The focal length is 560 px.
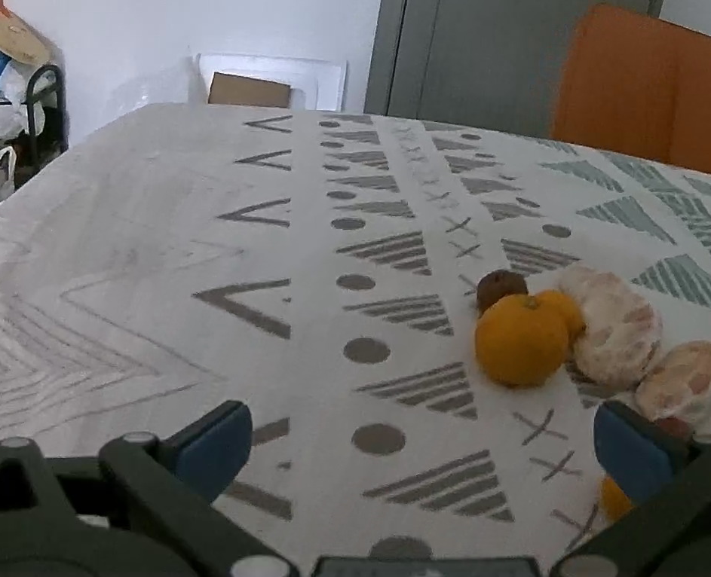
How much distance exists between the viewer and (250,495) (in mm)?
167

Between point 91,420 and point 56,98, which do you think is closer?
point 91,420

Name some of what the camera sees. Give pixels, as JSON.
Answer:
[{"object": "small orange fruit", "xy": [614, 499]}]

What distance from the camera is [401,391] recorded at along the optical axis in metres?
0.214

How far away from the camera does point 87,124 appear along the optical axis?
166.2 cm

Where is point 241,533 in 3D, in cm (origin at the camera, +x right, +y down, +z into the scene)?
(-1.6, 3.3, 7.0)

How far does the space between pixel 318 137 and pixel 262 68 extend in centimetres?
129.6

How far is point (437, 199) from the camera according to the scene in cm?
35.2

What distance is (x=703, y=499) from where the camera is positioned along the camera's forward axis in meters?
0.068

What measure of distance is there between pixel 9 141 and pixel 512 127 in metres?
1.598

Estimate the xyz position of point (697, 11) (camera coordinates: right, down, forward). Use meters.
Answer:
(0.981, -0.823, 1.273)

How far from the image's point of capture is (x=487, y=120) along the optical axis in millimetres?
1686

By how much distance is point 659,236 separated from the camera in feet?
1.162

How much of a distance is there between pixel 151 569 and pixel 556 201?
376 mm

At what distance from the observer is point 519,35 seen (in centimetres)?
154.1

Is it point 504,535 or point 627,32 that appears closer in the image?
point 504,535

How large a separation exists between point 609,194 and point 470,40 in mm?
1339

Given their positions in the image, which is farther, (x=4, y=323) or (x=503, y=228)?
(x=503, y=228)
